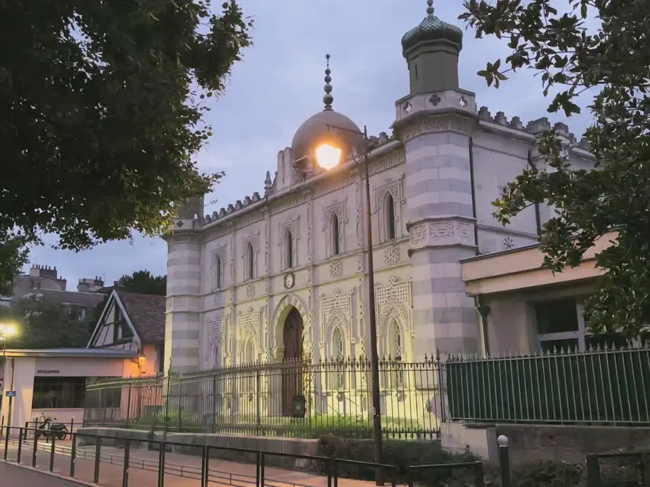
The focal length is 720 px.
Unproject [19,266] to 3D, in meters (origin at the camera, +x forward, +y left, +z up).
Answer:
(19.17, 8.27, -0.61)

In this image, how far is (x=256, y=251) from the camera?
2802 cm

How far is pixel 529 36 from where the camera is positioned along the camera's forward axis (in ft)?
27.8

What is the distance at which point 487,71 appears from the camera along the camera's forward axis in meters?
8.38

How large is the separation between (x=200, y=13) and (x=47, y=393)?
1288 inches

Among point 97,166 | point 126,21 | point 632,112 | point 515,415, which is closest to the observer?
point 126,21

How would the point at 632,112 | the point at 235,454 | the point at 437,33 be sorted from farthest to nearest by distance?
the point at 437,33, the point at 235,454, the point at 632,112

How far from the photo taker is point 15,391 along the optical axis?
34.7 metres

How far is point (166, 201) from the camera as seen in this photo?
9234 millimetres

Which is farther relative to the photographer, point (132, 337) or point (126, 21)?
point (132, 337)

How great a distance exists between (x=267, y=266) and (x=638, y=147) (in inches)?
766

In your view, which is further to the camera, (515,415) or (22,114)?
(515,415)

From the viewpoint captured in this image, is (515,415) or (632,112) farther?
(515,415)

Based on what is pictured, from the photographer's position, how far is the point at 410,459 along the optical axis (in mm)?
13259

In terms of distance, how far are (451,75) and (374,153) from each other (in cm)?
338

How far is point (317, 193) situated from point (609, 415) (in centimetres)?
1466

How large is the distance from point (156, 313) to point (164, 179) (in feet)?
113

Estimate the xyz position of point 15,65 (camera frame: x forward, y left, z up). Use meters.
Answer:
(6.45, 2.82, 1.62)

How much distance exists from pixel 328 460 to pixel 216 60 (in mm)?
4850

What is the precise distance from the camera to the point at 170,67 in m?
7.93

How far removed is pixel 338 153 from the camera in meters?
12.5

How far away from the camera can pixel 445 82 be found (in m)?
21.0

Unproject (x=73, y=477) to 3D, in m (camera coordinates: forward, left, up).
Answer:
(14.23, 5.03, -4.70)
